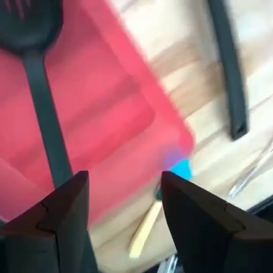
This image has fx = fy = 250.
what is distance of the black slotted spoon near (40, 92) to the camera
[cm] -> 19.1
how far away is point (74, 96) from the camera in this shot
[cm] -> 25.1
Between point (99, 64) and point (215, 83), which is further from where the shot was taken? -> point (215, 83)
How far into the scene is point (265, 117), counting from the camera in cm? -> 35.1
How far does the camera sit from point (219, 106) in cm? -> 31.7
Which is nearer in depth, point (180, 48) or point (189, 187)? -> point (189, 187)
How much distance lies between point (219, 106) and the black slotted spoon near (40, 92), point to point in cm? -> 21.8
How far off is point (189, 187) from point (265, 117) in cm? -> 30.5
